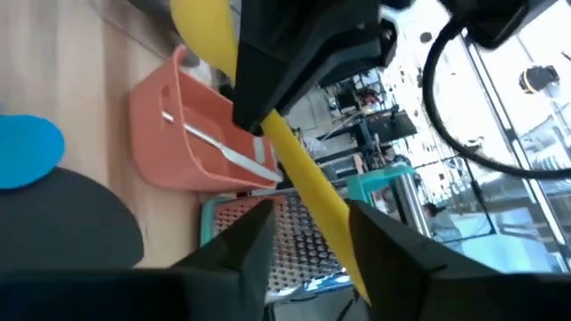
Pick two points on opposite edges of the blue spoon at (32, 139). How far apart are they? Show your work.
Physical size ≈ 4.5 cm
Opposite edges: (32, 116), (32, 182)
Apparent size = 182 - 116 = 66 px
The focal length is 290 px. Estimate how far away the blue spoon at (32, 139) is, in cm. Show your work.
Distance from the camera = focal length · physical size / apparent size = 290 · 4.5 / 66 = 19.8 cm
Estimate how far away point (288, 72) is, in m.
0.12
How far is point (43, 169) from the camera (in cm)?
19.7
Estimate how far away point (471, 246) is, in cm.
334.5
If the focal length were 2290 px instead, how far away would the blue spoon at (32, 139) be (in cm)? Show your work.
Distance from the camera = focal length · physical size / apparent size = 2290 · 4.5 / 66 = 156.1 cm
